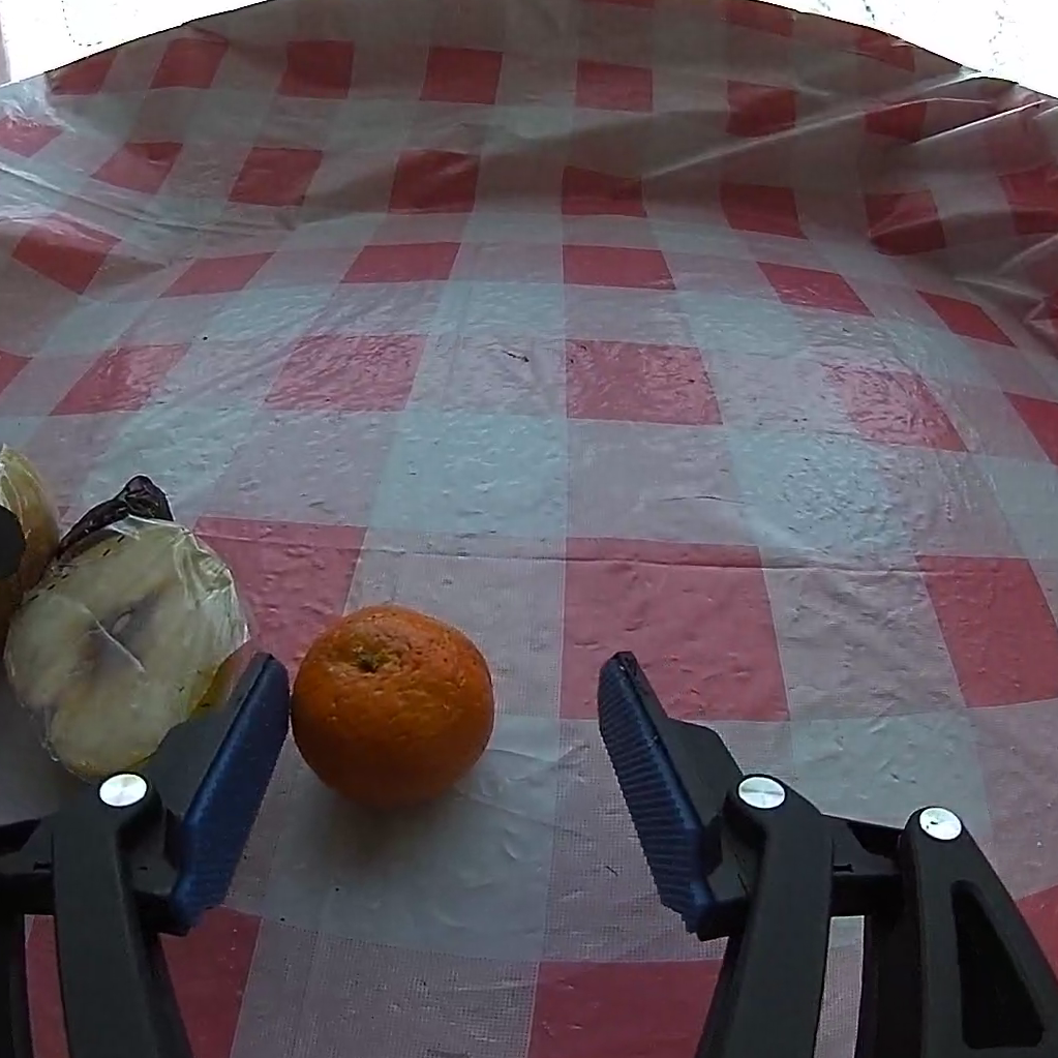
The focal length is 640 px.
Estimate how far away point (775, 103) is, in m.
0.350
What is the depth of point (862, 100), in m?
0.330
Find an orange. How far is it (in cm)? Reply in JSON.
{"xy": [392, 693], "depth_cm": 11.1}
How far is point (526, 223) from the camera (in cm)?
35.5
